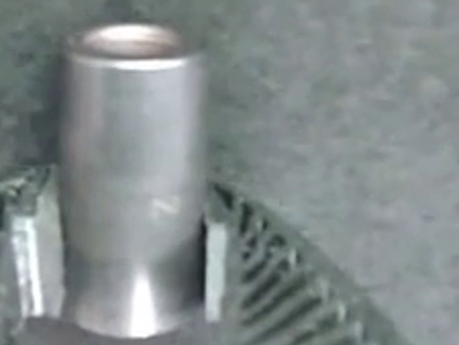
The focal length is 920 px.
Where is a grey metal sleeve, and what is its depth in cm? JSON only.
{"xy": [133, 139], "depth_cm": 11.7}
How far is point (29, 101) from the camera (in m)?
0.14
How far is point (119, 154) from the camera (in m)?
0.12
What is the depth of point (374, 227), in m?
0.14
